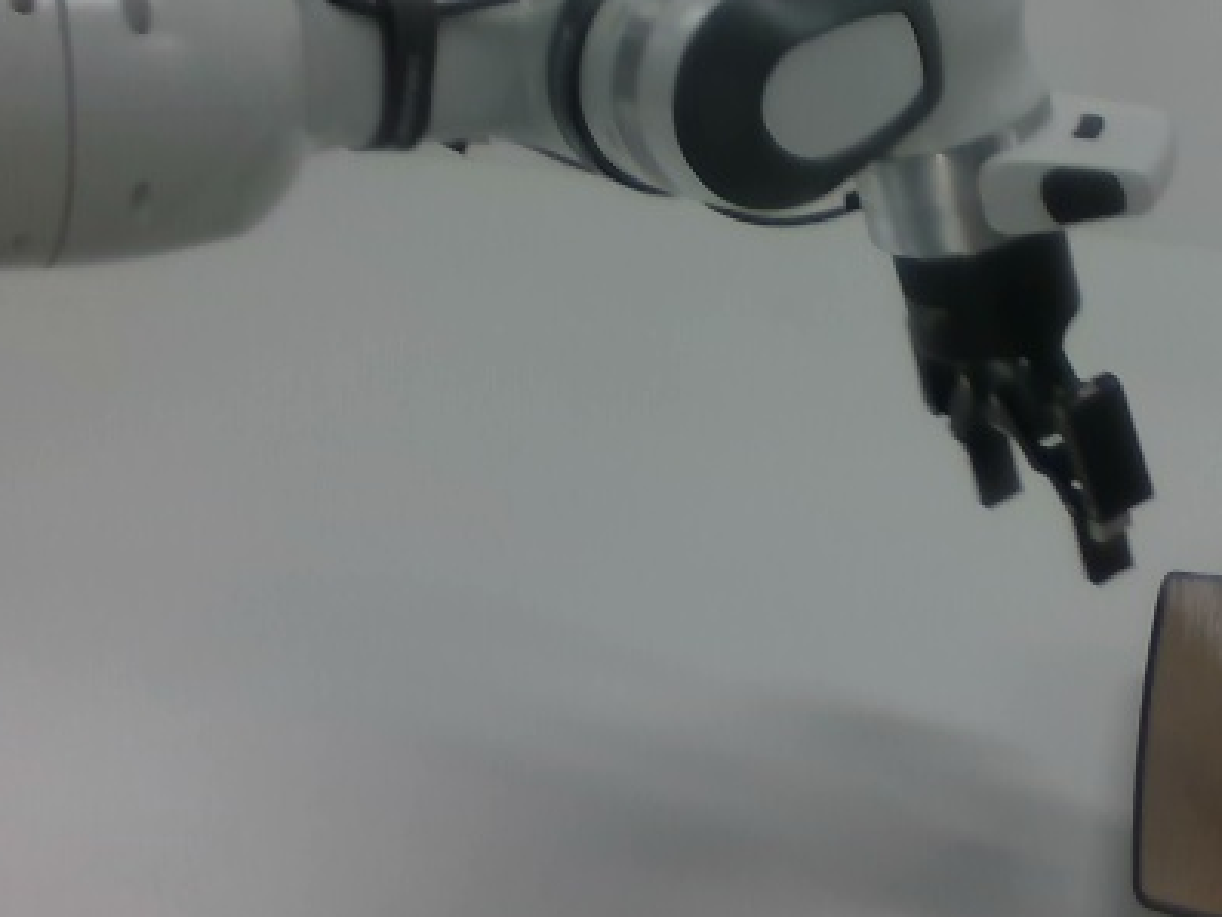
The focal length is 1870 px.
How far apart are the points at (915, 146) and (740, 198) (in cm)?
9.1
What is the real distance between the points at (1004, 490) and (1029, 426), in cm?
10.3
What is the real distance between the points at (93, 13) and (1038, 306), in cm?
40.1
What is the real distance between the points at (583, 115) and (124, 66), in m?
0.22
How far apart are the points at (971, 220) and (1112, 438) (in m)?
0.11
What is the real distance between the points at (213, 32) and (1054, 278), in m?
0.37
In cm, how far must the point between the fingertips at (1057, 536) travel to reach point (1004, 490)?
4.4
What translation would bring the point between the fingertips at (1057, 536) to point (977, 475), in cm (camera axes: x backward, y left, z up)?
-2.7, 3.3, 2.6
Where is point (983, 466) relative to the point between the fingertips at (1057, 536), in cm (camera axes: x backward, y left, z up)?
-2.7, 3.0, 3.0
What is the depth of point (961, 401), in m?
0.84
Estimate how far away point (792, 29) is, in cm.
66.2
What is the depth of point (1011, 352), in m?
0.78
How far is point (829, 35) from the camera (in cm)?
66.8
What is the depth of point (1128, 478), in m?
0.78
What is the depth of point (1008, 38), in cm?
73.6
